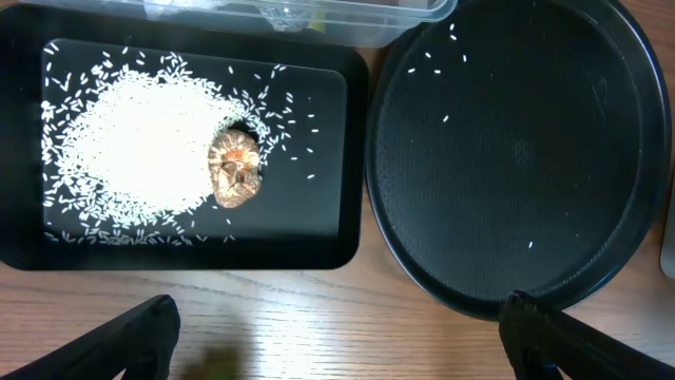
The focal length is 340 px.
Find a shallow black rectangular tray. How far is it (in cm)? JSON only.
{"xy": [296, 225], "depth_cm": 32.3}
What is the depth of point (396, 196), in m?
0.340
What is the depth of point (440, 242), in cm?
35.6
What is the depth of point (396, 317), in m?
0.354
